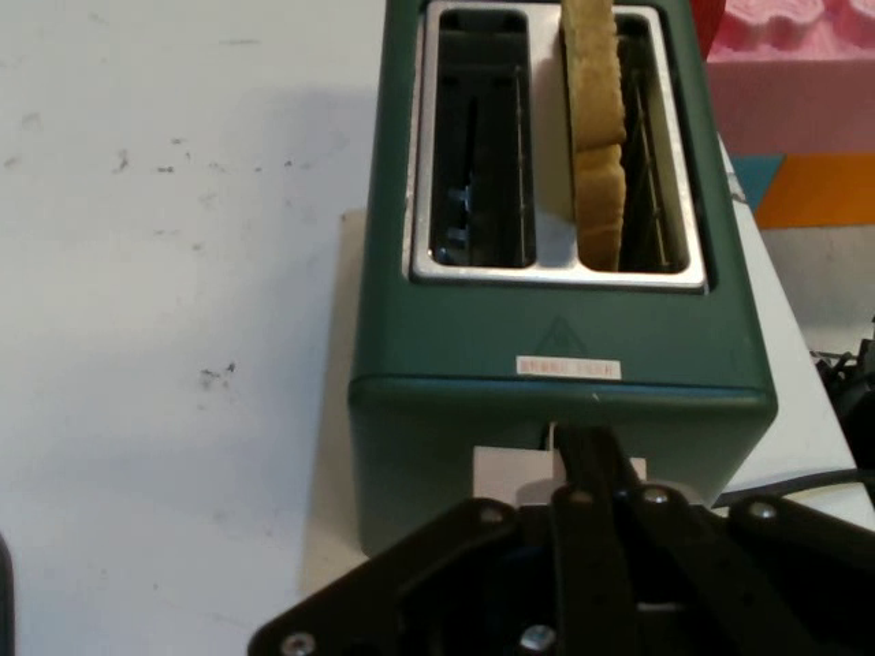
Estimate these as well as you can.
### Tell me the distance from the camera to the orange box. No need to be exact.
Estimated at 1117 millimetres.

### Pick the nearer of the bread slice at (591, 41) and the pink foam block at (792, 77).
The nearer one is the bread slice.

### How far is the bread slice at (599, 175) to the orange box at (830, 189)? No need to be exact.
990 millimetres or so.

